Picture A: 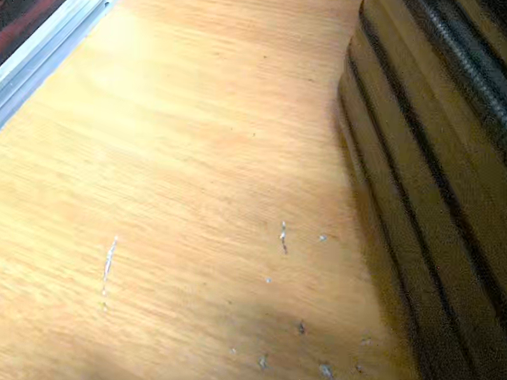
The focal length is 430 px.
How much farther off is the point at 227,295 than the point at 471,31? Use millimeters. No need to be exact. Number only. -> 51
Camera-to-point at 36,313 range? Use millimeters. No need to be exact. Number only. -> 162
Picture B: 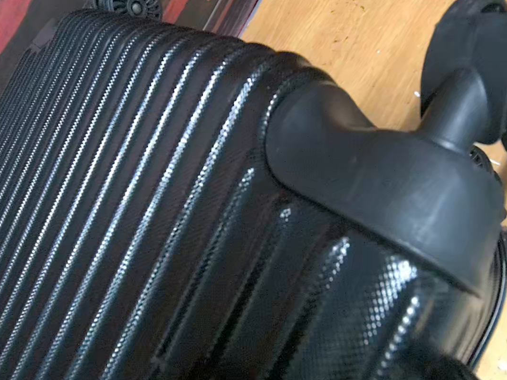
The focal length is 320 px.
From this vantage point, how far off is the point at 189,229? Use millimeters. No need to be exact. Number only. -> 112
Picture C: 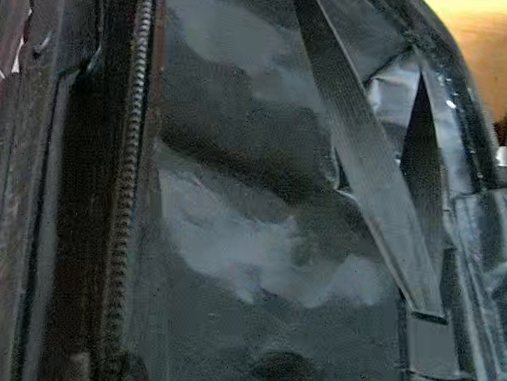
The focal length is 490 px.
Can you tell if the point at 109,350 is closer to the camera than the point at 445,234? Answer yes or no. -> yes
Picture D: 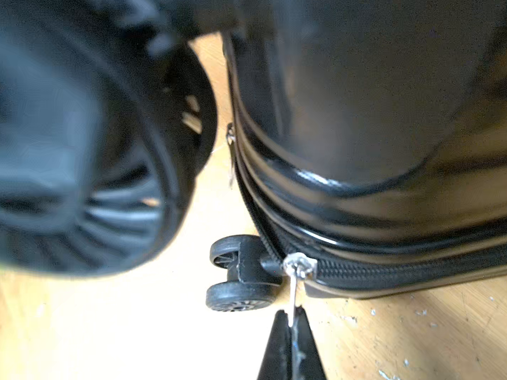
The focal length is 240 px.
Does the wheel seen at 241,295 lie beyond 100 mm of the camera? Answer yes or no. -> yes
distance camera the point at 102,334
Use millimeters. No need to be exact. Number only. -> 226
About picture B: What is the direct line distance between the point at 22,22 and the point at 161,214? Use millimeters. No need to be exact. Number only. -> 369
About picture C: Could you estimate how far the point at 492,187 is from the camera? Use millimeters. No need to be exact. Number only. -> 313
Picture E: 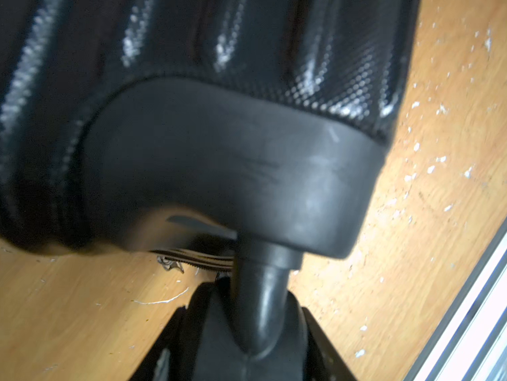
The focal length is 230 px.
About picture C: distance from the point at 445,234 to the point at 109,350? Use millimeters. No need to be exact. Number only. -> 249
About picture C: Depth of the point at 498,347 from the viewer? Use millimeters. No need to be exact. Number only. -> 305
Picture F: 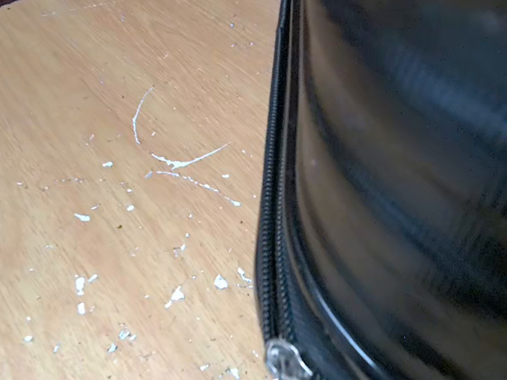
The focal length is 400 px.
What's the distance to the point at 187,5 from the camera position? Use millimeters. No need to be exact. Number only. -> 433
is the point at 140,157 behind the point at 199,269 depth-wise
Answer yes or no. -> yes
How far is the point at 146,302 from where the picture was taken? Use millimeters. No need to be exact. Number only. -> 222
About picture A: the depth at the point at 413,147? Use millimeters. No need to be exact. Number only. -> 175
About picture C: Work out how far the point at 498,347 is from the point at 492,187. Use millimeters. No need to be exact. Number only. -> 72
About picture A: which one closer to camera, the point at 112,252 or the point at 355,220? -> point at 112,252
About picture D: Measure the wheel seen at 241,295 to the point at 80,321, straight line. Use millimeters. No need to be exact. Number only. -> 179
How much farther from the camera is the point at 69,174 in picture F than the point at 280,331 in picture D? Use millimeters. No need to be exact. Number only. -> 208
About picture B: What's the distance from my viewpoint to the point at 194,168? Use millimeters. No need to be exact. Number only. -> 117
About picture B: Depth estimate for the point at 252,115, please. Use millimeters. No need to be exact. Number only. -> 107
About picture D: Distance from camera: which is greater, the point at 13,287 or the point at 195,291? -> point at 13,287
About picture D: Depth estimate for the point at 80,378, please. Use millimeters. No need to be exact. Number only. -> 212
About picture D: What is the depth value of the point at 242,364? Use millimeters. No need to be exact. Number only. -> 181
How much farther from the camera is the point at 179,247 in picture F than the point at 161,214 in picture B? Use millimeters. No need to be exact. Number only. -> 122
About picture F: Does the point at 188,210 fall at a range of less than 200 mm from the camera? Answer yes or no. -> no
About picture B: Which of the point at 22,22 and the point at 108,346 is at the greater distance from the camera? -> point at 22,22
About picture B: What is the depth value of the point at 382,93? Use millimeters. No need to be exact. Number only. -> 311
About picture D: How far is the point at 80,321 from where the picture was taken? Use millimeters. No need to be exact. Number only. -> 239
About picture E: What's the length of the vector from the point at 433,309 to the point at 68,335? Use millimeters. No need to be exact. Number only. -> 417
